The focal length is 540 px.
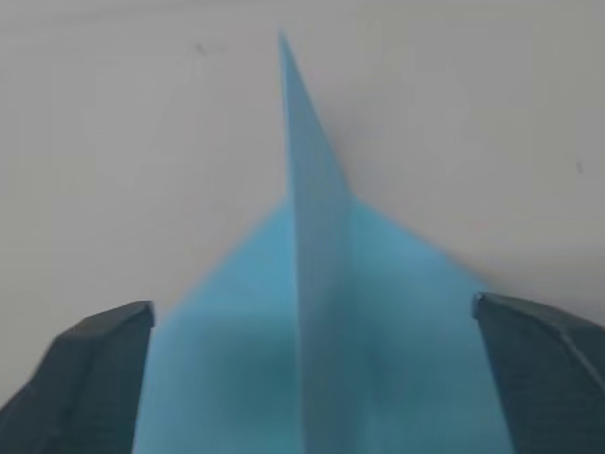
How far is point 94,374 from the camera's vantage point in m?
0.069

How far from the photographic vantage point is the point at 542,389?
0.078 m

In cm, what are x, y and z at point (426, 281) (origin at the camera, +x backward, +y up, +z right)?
(-12.6, -1.3, 2.9)

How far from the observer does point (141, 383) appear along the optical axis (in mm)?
89

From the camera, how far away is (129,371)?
8.2 cm

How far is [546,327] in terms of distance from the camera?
77 mm

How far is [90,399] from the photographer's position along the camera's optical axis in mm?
66

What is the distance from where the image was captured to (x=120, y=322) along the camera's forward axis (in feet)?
0.273

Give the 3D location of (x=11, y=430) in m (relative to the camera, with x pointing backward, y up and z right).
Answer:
(-0.059, -0.024, -0.034)

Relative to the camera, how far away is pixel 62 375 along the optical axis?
0.217 ft

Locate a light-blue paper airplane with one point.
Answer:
(312, 246)
